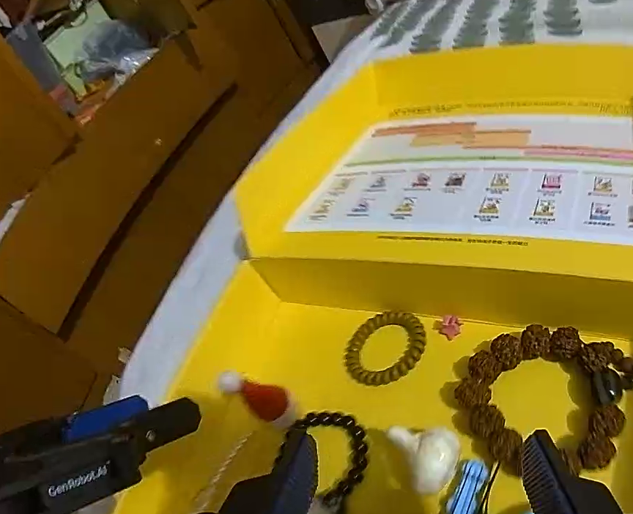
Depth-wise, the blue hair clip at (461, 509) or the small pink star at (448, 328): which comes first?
That's the blue hair clip.
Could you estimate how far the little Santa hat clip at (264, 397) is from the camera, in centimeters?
It's 28.0 cm away.
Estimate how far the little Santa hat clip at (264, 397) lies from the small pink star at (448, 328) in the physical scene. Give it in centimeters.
Looks like 12.6 cm.
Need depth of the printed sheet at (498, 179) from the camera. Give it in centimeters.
I'd say 29.6 cm.
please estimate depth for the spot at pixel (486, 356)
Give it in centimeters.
23.5 cm.
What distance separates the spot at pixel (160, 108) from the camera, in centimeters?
The depth is 99.7 cm.
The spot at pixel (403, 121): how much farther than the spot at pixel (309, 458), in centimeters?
33.1 cm, approximately.
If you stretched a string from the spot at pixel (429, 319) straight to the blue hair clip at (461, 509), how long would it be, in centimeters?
That's roughly 13.3 cm.
